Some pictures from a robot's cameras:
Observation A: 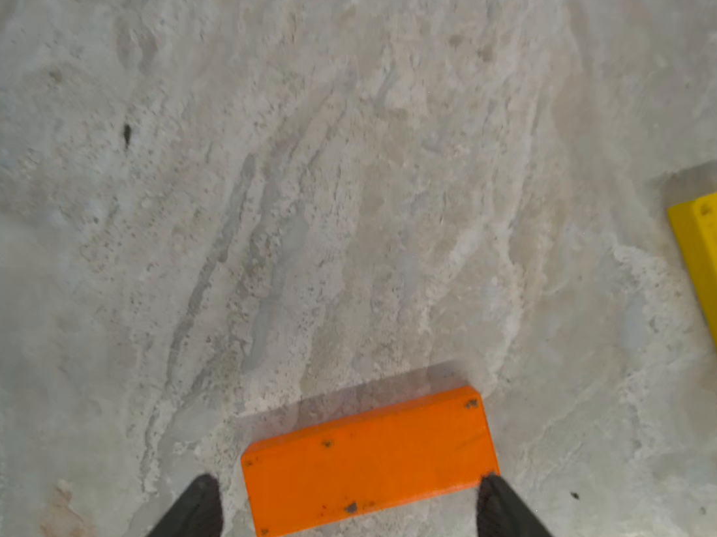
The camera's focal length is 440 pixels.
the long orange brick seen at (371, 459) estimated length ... 9 centimetres
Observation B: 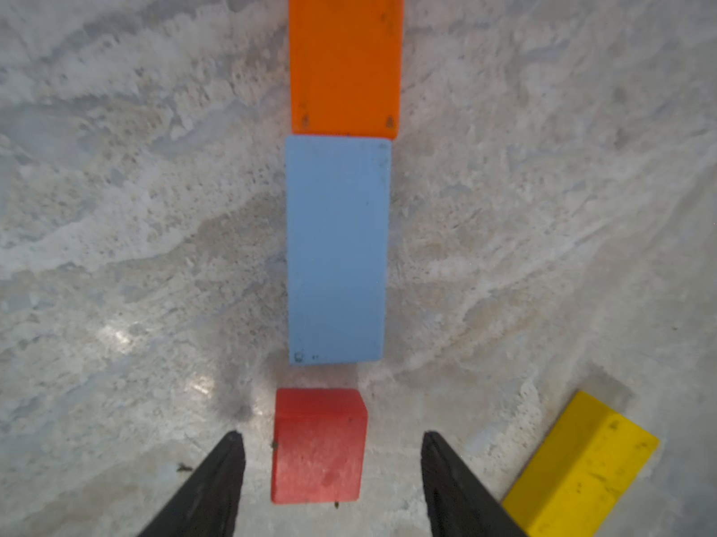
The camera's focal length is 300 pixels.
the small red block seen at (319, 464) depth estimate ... 10 centimetres
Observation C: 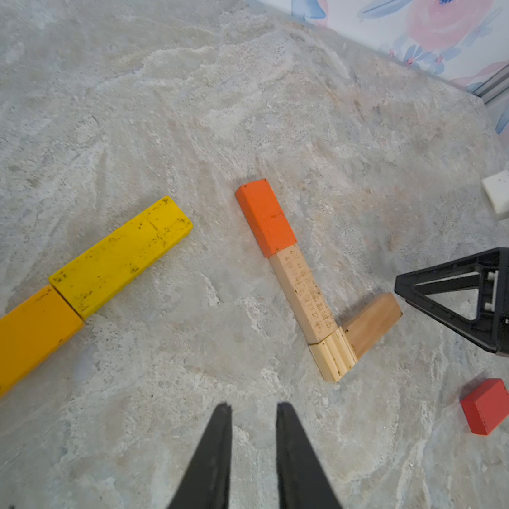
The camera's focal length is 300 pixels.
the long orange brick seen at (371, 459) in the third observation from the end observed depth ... 16 centimetres
